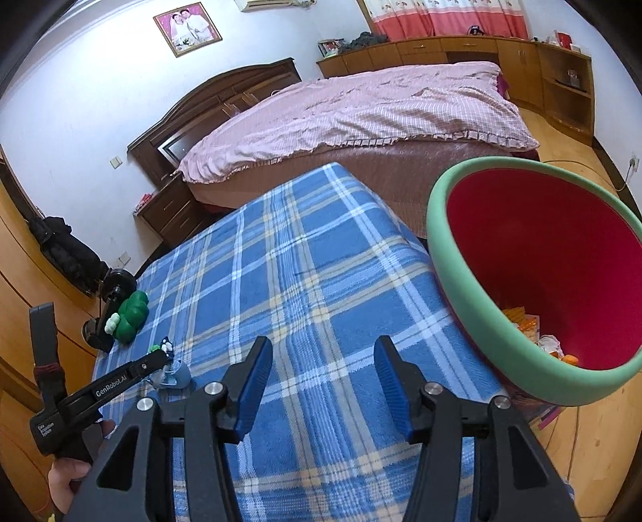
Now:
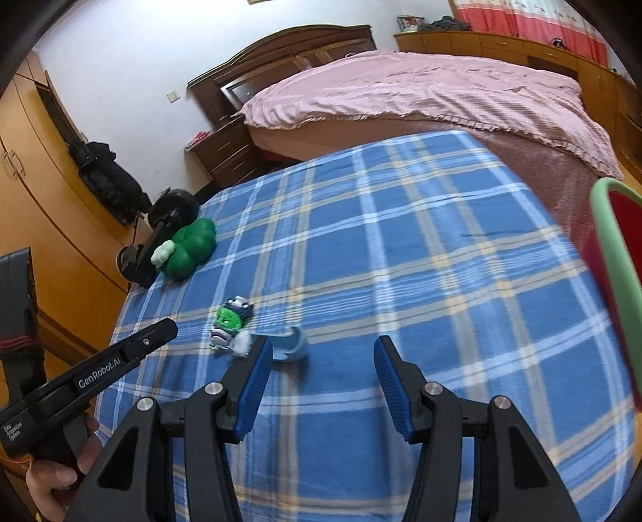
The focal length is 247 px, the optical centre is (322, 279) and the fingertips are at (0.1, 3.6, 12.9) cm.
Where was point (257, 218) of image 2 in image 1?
[172, 286]
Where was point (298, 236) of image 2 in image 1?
[194, 298]
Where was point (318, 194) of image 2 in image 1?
[210, 258]
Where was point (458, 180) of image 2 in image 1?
[309, 220]
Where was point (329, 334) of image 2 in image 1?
[204, 368]
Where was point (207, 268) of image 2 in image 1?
[143, 331]
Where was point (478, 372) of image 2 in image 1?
[291, 386]
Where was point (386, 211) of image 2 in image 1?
[247, 266]
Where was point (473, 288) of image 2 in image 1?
[294, 319]
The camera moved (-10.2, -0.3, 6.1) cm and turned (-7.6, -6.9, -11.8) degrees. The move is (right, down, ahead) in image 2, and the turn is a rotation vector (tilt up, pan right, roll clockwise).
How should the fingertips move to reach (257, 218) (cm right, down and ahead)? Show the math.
Same point in image 1: (172, 286)
Lens distortion: too large to triangulate
Depth by eye ≈ 28.4 cm
Right of the camera ≈ -7.7 cm
Down from the camera ≈ -7.3 cm
From the fingertips = (right, down, depth) − fingertips = (-7.7, -7.3, 28.4) − (0.1, 3.6, 12.9) = (-7.8, -10.9, 15.5) cm
Is that point where the fingertips would close? no
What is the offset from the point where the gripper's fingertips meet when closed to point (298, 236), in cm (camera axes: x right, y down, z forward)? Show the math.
Same point in image 1: (194, 298)
Lens distortion: too large to triangulate
Depth by eye ≈ 23.5 cm
Right of the camera = (x − centre x) × depth / focal length = (298 − 322) × 23.5 / 247 = -2.3 cm
Down from the camera = (y − centre y) × depth / focal length = (236 − 279) × 23.5 / 247 = -4.1 cm
From the fingertips = (right, down, depth) − fingertips = (-2.3, -4.1, 23.5) − (0.1, 3.6, 12.9) = (-2.4, -7.7, 10.6) cm
Is that point where the fingertips would close? no
